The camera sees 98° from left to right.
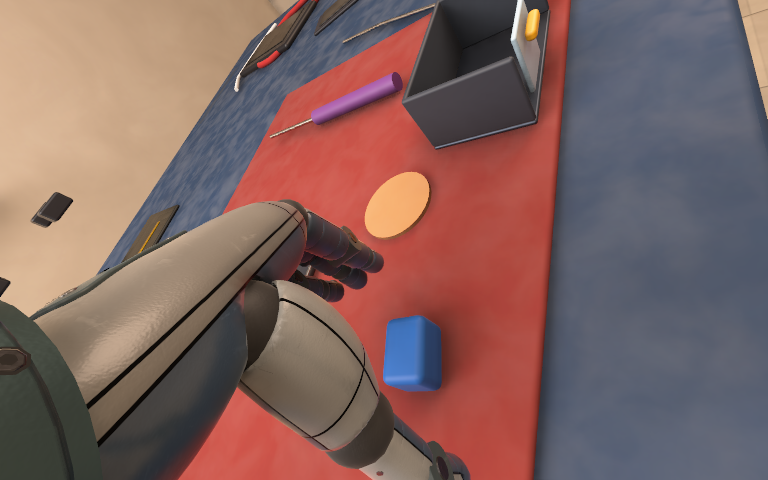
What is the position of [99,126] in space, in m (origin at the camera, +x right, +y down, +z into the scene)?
(-1.278, -0.510, 1.499)

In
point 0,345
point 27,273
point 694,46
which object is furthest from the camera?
point 27,273

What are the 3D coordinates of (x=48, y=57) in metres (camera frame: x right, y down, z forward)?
(-1.391, -0.757, 1.384)

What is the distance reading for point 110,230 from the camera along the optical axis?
59.45 inches

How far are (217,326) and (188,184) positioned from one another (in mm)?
909

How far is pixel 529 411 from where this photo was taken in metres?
0.167

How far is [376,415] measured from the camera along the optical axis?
0.307 ft

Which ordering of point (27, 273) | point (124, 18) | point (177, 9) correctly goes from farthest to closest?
point (177, 9) → point (124, 18) → point (27, 273)

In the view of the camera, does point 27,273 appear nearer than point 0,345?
No

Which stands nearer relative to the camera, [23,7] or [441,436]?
[441,436]

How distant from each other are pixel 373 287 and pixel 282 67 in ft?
2.569

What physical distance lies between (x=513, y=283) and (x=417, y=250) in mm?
82

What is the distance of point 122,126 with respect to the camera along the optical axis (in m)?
1.564

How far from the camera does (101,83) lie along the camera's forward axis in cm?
151.3

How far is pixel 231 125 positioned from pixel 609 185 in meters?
0.891

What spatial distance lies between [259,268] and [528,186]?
20.1cm

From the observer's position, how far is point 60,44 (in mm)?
1414

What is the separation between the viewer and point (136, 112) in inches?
63.37

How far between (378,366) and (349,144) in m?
0.279

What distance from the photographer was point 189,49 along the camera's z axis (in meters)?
1.811

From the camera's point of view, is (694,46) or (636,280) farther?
(694,46)

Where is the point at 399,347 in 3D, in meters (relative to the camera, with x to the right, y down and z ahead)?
(0.009, 0.063, 0.197)

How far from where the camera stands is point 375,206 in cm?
31.7
